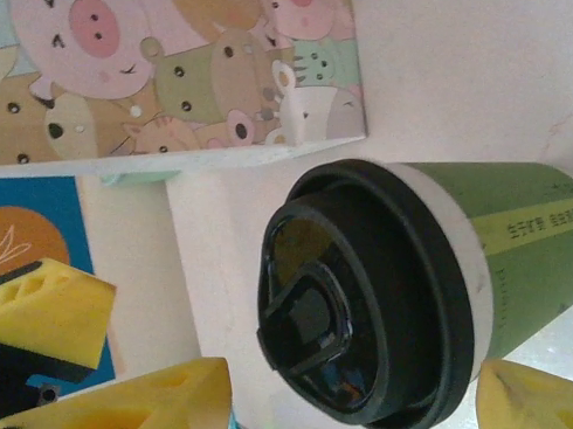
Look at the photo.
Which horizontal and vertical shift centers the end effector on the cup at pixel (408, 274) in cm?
right by 1.4 cm; up by 0.6 cm

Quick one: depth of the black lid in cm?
12.0 cm

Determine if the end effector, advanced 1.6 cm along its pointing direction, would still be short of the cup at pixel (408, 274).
yes

